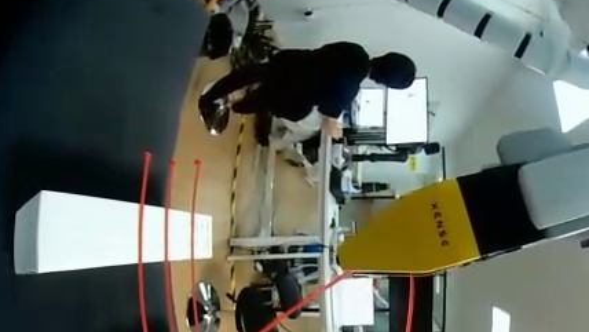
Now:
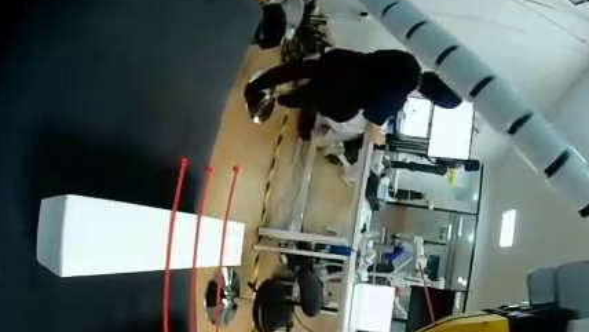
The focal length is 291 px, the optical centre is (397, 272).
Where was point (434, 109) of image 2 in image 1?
[387, 96]
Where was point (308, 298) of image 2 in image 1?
[287, 298]
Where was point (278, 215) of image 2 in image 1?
[247, 224]
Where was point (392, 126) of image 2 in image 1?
[348, 119]
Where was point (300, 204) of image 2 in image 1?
[267, 210]
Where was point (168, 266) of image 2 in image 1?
[141, 259]
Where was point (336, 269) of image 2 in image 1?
[312, 270]
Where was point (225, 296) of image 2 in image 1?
[206, 312]
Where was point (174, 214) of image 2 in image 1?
[142, 207]
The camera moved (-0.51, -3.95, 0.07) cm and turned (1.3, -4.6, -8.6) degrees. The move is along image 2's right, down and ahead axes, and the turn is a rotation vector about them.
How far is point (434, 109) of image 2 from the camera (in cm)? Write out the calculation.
Match in image 1: (387, 96)
Lens distortion: too large to triangulate
Depth by eye ≈ 213.7 cm
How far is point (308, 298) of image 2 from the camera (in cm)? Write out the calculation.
Match in image 1: (287, 298)
Lens distortion: too large to triangulate
Depth by eye ≈ 169.8 cm
